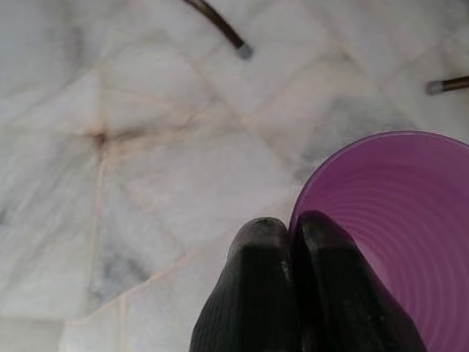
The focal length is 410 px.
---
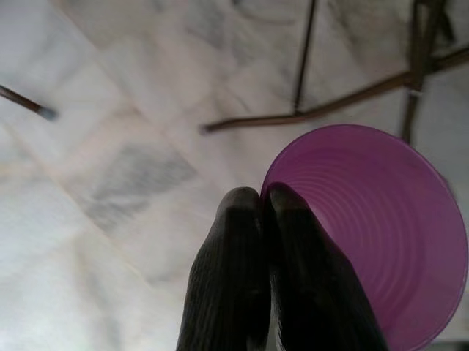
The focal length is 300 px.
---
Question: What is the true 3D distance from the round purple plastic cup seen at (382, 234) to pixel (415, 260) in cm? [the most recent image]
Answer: 1.7

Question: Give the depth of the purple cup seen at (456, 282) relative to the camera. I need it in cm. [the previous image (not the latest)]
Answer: 12.3

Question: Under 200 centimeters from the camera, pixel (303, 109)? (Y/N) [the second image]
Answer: Y

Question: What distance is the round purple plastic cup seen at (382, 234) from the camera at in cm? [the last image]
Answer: 13.1

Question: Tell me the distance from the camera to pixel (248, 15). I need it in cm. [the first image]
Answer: 85.1

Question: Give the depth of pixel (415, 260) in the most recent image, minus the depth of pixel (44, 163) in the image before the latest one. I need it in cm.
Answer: -62.4

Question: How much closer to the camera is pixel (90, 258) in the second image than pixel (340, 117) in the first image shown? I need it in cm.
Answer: 15.3

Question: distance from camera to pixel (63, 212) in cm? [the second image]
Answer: 66.1

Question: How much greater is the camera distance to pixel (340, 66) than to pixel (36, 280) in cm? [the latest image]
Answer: 19.6

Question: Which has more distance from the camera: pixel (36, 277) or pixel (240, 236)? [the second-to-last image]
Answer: pixel (36, 277)

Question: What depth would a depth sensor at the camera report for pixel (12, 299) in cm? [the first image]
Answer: 66.2

